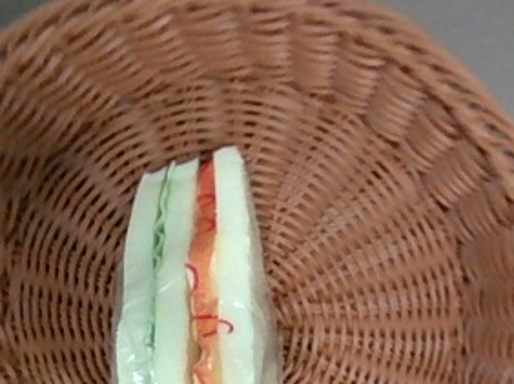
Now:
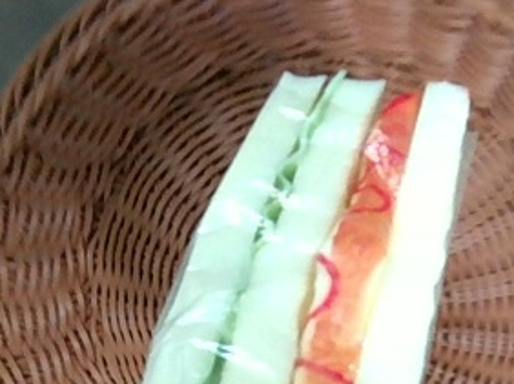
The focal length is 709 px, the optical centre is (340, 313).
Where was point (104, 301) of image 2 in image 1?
[35, 368]
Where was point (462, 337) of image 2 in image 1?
[368, 303]
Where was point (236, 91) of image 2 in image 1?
[102, 140]
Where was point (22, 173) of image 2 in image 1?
out of view
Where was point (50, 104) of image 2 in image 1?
out of view
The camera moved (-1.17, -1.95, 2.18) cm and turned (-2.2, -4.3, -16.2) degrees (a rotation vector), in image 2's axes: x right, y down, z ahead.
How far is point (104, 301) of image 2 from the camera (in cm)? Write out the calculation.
Match in image 1: (35, 368)
Lens distortion: small
Without the rotation = (35, 368) rotated by (2.2, 4.3, 16.2) degrees = (96, 262)
Disparity in y = 262 - 301 = -39 px
Pixels from centre = 262 - 313 = -51 px
Depth = (focal length × move down - pixels from centre × move ahead) / disparity = (709 × (-1.95) - (-51) × 2.18) / (-39) = (-1382.55 - (-111.18)) / (-39) = -1271.37 / (-39) = 32.6 cm
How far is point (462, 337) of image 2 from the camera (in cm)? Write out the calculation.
Match in image 1: (368, 303)
Lens distortion: small
Without the rotation = (368, 303) rotated by (2.2, 4.3, 16.2) degrees = (426, 292)
Disparity in y = 292 - 337 = -45 px
Pixels from centre = 292 - 313 = -21 px
Depth = (focal length × move down - pixels from centre × move ahead) / disparity = (709 × (-1.95) - (-21) × 2.18) / (-45) = (-1382.55 - (-45.78)) / (-45) = -1336.77 / (-45) = 29.7 cm
